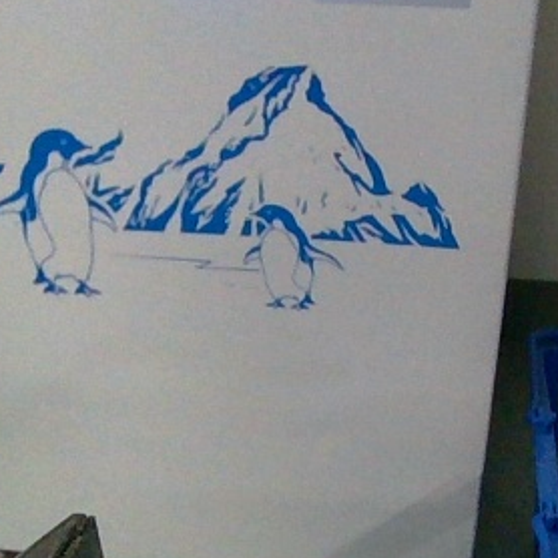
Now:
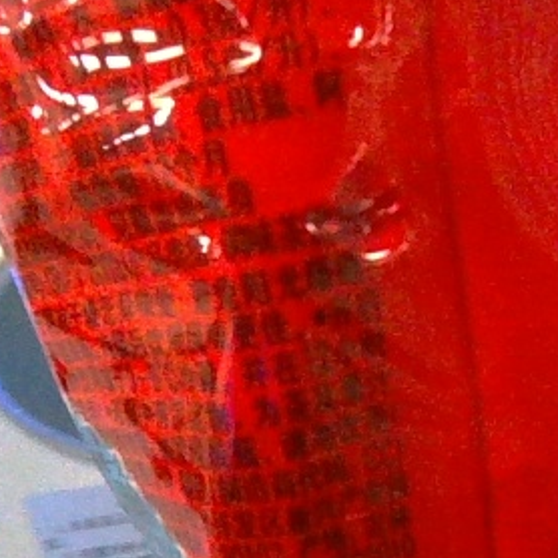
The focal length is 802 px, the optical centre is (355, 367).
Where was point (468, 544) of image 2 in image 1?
out of view
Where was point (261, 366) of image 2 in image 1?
out of view
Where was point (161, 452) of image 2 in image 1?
out of view
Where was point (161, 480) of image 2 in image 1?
out of view
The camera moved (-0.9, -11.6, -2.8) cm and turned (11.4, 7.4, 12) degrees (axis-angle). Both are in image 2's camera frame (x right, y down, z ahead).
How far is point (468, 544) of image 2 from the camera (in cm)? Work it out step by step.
Same point in image 1: out of view, so can't triangulate
Estimated depth: about 6.3 cm
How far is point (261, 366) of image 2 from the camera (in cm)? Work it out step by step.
Same point in image 1: out of view, so can't triangulate
Estimated depth: about 6.1 cm
